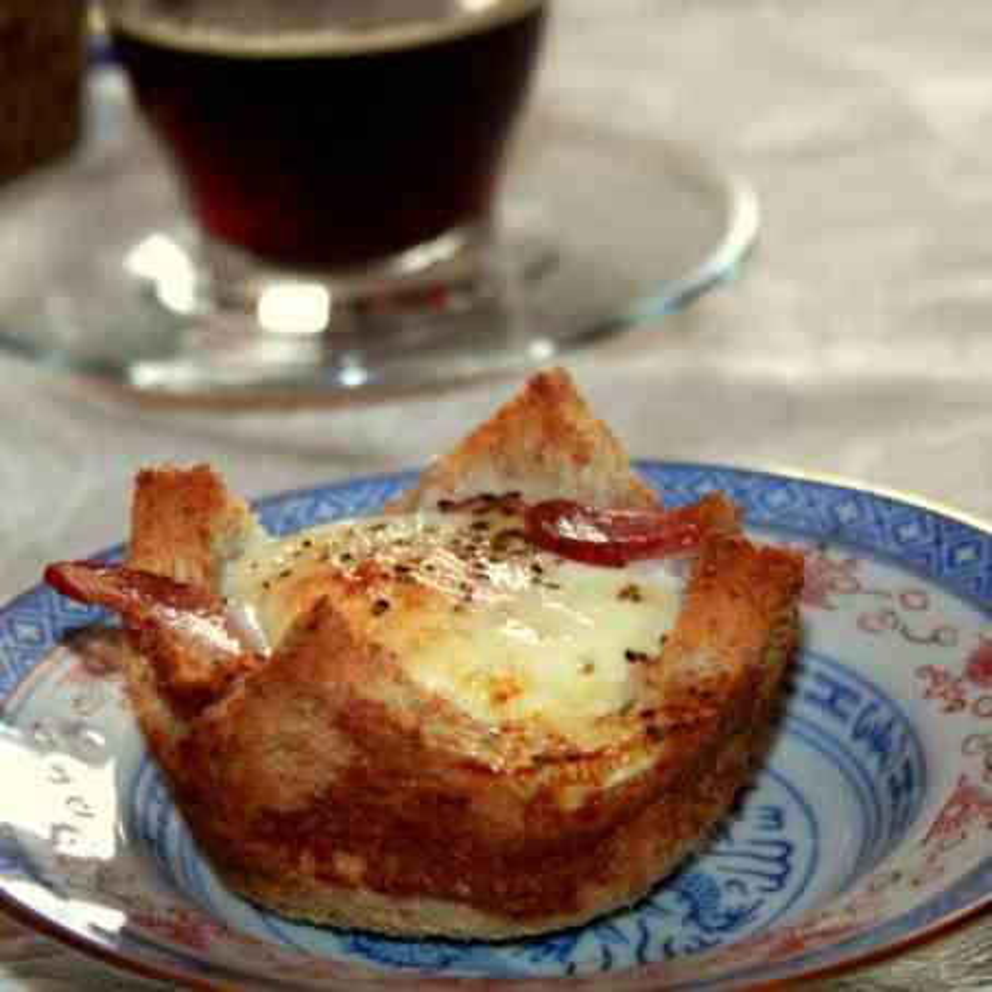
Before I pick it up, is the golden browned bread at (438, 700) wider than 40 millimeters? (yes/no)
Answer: yes
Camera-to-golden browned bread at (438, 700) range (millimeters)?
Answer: 393 millimeters
